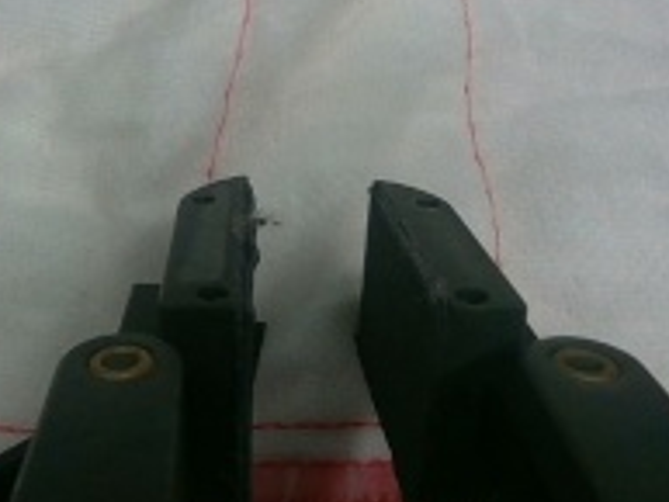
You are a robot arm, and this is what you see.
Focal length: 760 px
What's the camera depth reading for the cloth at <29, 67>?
The camera is separated from the cloth at <29, 67> by 0.141 metres.
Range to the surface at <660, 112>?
The surface at <660, 112> appears at a camera distance of 0.157 metres.
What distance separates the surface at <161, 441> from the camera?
The z-distance from the camera to the surface at <161, 441> is 0.058 metres.
